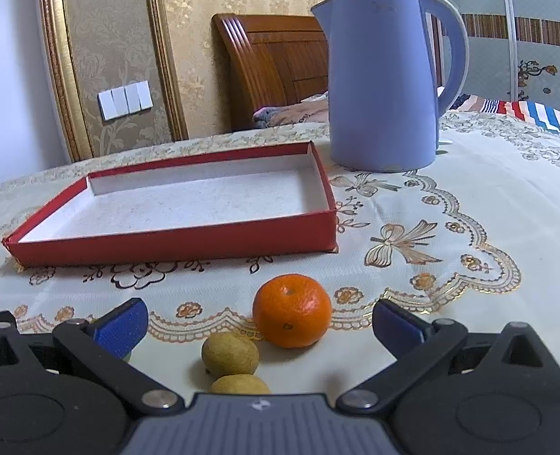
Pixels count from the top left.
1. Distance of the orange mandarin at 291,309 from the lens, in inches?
7.0 inches
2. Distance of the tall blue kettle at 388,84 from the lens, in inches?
14.5 inches
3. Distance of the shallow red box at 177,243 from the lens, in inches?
10.3 inches
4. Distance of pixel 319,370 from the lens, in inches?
6.7 inches
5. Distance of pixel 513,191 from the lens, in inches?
12.7 inches
